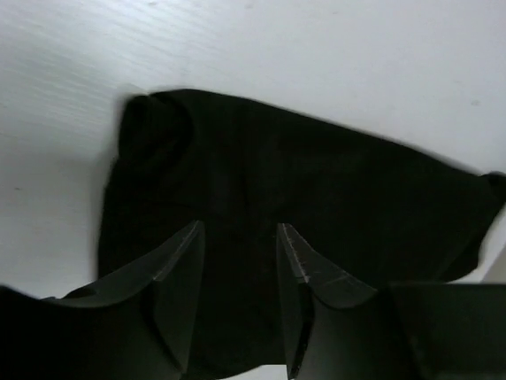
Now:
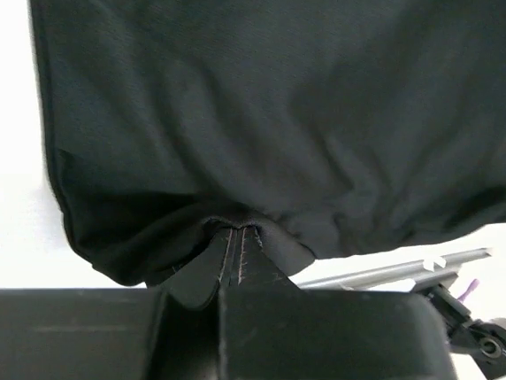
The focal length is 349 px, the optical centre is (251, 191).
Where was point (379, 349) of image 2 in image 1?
on the gripper
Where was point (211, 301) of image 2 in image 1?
on the gripper
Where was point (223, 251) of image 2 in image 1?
on the gripper
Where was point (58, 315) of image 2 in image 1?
on the gripper
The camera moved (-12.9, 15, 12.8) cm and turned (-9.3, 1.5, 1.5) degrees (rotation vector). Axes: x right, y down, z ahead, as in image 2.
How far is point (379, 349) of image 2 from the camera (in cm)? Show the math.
In image 1: it moves with the camera, so can't triangulate
Depth by eye ~ 3.1 cm
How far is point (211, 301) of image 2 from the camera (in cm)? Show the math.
In image 1: it moves with the camera, so can't triangulate
Depth by eye ~ 7.2 cm
